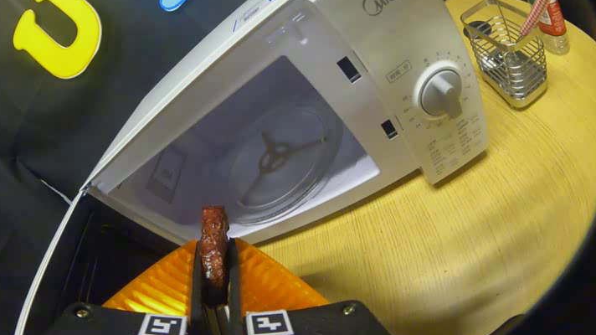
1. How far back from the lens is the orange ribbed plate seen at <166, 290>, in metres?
Roughly 0.085 m from the viewpoint.
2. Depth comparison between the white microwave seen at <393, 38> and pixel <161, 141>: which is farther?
My answer is pixel <161, 141>.
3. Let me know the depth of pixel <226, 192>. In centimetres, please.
41.9 cm or so.
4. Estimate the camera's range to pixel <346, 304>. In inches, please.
The camera is 3.1 in from pixel <346, 304>.
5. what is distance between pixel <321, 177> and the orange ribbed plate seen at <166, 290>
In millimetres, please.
I get 256 mm.
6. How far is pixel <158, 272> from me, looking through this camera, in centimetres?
About 9.7 cm.
